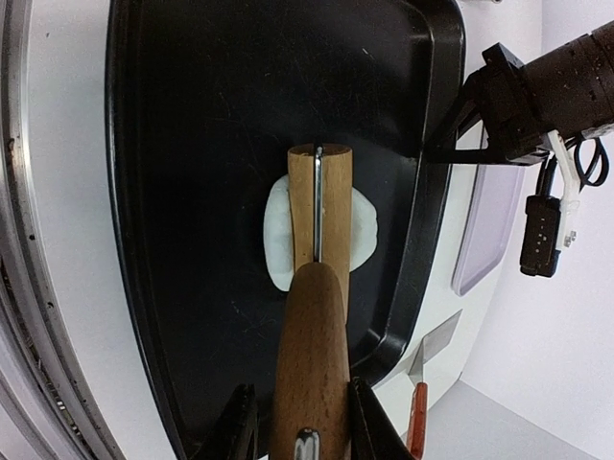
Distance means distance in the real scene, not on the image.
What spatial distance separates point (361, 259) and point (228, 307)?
7.9 cm

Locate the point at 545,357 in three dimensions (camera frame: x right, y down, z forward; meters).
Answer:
(0.546, 0.284, 0.556)

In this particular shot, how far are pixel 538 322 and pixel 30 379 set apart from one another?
79.8 cm

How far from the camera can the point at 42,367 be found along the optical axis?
0.125m

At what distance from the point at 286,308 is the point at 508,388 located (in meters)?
0.815

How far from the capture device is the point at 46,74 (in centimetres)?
8.8

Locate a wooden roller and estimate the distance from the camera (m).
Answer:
(318, 201), 0.140 m

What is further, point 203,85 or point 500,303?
point 500,303

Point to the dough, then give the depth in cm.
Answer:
(362, 221), 17.7 cm

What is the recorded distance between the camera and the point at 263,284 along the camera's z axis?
0.189 metres

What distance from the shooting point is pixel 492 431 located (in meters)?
0.588

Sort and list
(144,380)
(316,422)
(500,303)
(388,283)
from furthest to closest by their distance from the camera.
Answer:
1. (500,303)
2. (388,283)
3. (144,380)
4. (316,422)

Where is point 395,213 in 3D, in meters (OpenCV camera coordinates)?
(0.077, -0.014, 0.257)

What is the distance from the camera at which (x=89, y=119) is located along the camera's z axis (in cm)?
10.5

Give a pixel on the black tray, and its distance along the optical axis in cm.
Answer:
(193, 193), 14.4 cm

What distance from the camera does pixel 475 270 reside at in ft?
1.481

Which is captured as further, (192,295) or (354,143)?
(354,143)

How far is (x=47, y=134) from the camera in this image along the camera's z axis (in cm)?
9.6

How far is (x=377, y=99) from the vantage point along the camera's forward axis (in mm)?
202

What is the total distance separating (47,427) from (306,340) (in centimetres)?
14.9
